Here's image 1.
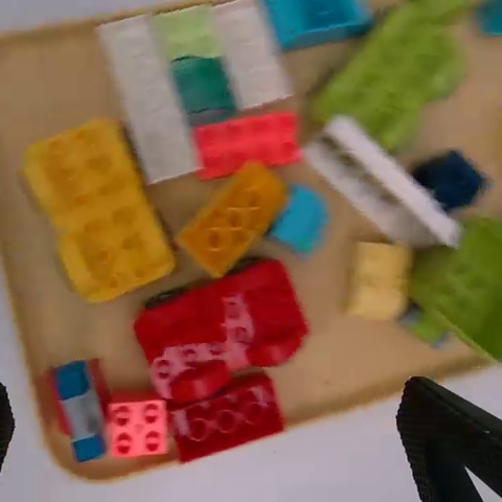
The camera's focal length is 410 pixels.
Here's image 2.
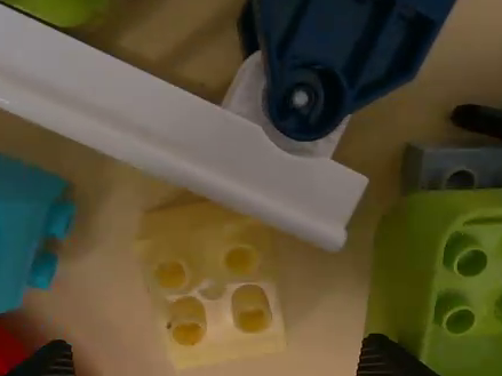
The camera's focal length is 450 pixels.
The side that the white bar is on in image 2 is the left.
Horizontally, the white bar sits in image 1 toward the left.
